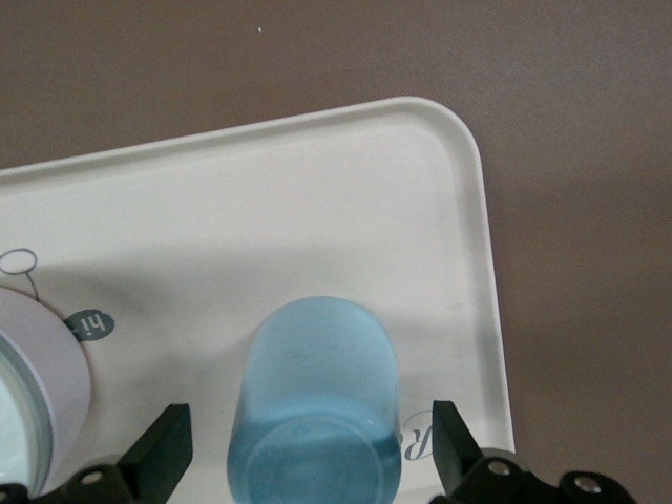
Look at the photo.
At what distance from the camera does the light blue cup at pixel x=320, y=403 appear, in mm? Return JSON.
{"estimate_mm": 122}
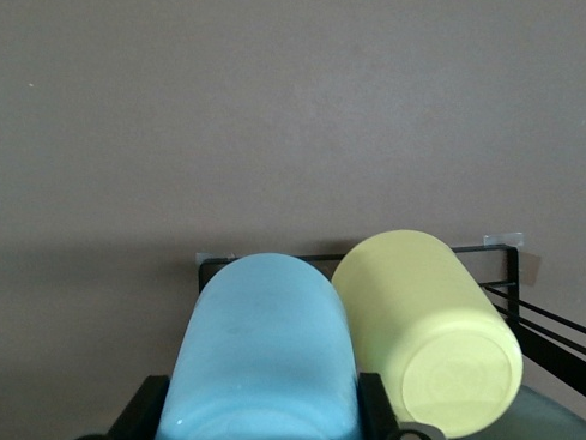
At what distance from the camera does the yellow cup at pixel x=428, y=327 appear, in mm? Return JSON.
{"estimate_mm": 177}
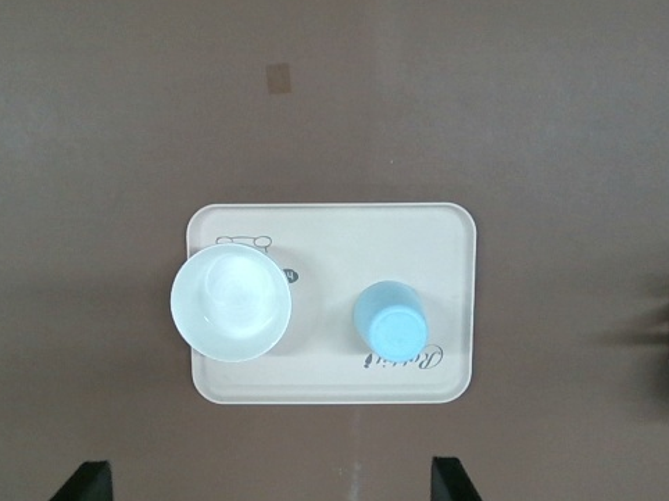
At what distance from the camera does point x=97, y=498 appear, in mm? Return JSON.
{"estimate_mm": 136}
